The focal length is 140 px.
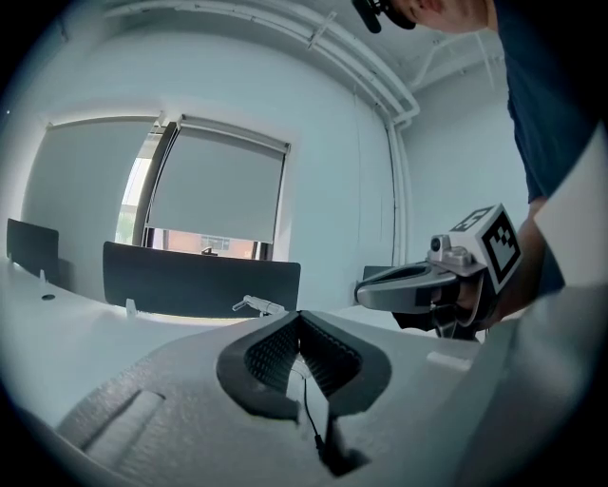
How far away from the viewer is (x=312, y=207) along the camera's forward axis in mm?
789

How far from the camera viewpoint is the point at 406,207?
4.196ft

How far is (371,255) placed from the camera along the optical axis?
1.06 metres

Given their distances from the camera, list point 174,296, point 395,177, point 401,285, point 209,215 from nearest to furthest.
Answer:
point 401,285 < point 174,296 < point 209,215 < point 395,177

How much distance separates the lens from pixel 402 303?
4.25 inches

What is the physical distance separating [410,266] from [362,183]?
1.05 meters

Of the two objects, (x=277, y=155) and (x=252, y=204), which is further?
(x=277, y=155)

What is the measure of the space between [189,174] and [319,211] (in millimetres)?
768

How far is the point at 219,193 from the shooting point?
0.71 meters

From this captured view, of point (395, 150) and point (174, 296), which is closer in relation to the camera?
point (174, 296)

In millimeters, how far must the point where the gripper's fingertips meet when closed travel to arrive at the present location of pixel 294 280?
516

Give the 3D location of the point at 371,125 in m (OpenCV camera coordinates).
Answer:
(0.738, -1.267, 1.209)

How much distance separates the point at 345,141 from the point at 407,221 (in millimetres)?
970

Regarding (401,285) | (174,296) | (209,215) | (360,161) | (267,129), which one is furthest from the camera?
(360,161)

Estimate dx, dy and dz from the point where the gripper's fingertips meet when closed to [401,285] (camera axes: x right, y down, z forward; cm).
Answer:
(8.2, -1.3, 0.4)

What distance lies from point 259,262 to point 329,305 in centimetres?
54.2

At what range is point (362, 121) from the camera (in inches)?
44.14

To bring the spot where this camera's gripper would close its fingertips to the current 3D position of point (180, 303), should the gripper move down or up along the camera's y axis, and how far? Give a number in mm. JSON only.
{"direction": "down", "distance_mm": 170}

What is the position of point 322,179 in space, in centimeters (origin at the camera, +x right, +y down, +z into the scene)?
(11.6, -38.7, 83.6)

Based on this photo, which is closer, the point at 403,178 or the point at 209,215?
the point at 209,215

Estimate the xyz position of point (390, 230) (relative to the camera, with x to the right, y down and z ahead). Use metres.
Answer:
(0.823, -0.108, 1.230)

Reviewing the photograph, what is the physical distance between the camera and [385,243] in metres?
1.17

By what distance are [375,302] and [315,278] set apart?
2.245 ft

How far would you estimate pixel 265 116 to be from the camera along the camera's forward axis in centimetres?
67.4

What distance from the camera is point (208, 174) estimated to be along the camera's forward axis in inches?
26.55

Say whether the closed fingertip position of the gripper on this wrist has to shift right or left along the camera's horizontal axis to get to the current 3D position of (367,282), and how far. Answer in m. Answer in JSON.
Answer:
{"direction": "right", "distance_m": 0.060}

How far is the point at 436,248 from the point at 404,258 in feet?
4.23
